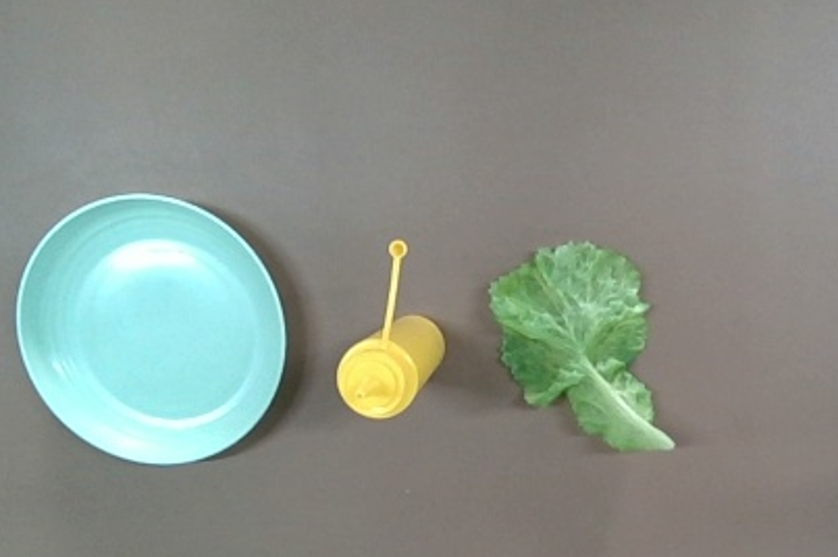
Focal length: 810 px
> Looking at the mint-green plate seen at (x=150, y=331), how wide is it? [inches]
Close to 7.9in.
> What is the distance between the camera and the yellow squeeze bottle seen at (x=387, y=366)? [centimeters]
It's roughly 46.2cm from the lens.
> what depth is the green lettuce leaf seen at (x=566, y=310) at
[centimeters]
58.9cm, roughly.
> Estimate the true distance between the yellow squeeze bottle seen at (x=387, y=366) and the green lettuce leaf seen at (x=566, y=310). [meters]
0.173m
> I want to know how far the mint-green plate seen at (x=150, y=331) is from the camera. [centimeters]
That's 60.6cm.
